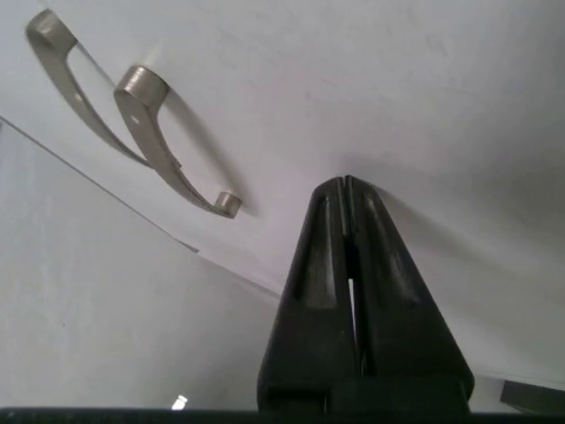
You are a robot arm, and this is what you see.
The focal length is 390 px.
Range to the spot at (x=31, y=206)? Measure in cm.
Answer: Maybe 100.7 centimetres.
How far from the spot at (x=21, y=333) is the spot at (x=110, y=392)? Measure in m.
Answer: Looks like 0.266 metres.
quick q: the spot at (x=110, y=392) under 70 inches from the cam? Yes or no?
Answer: Yes
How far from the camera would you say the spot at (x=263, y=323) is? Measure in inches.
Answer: It's 35.6 inches away.
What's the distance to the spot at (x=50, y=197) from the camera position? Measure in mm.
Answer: Estimated at 1008 millimetres.
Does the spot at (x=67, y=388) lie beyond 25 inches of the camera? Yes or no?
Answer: Yes
